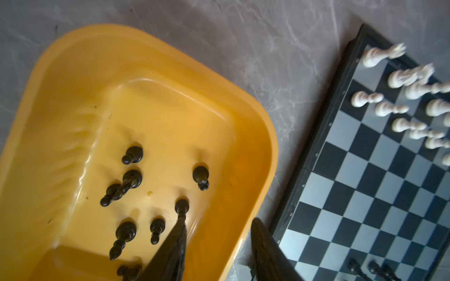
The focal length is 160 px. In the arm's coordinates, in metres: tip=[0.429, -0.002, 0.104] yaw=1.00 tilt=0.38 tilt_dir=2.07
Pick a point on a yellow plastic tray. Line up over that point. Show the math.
Yellow plastic tray: pixel (116, 91)
Spot straight below the gripper: (204, 177)
Offset right in the image ≈ -0.083 m
Offset up in the image ≈ 0.085 m
Image right, in the arm's axes = (cos(yaw), sin(yaw)) = (cos(1.00), sin(1.00)) = (0.540, 0.841)
Image up, in the arm's axes = (-sin(yaw), cos(yaw)) = (-0.841, 0.540)
Move = offset right × image right + offset up × image up = -0.083 × (0.540, 0.841) + 0.085 × (-0.841, 0.540) = (-0.116, -0.024) m
New position = tip + move = (0.429, -0.002) + (-0.116, -0.024) = (0.313, -0.026) m
Distance to move = √((-0.116)² + (-0.024)²) = 0.118 m
Lined up already (within 0.02 m)? 0.118 ≥ 0.02, so no
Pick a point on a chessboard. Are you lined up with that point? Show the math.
Chessboard: pixel (364, 208)
Spot straight below the gripper: (204, 177)
Offset right in the image ≈ 0.212 m
Offset up in the image ≈ -0.052 m
Image right, in the arm's axes = (cos(yaw), sin(yaw)) = (cos(1.00), sin(1.00)) = (0.540, 0.841)
Image up, in the arm's axes = (-sin(yaw), cos(yaw)) = (-0.841, 0.540)
Move = offset right × image right + offset up × image up = 0.212 × (0.540, 0.841) + (-0.052) × (-0.841, 0.540) = (0.158, 0.150) m
New position = tip + move = (0.429, -0.002) + (0.158, 0.150) = (0.587, 0.148) m
Distance to move = √(0.158² + 0.150²) = 0.218 m
Lined up (within 0.02 m)? 0.218 ≥ 0.02, so no
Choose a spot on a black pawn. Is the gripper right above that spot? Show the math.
Black pawn: pixel (125, 232)
Spot straight below the gripper: (204, 177)
Offset right in the image ≈ -0.083 m
Offset up in the image ≈ -0.051 m
Image right, in the arm's axes = (cos(yaw), sin(yaw)) = (cos(1.00), sin(1.00)) = (0.540, 0.841)
Image up, in the arm's axes = (-sin(yaw), cos(yaw)) = (-0.841, 0.540)
Move = offset right × image right + offset up × image up = -0.083 × (0.540, 0.841) + (-0.051) × (-0.841, 0.540) = (-0.002, -0.097) m
New position = tip + move = (0.429, -0.002) + (-0.002, -0.097) = (0.427, -0.099) m
Distance to move = √((-0.002)² + (-0.097)²) = 0.097 m
Lined up (within 0.02 m)? 0.097 ≥ 0.02, so no
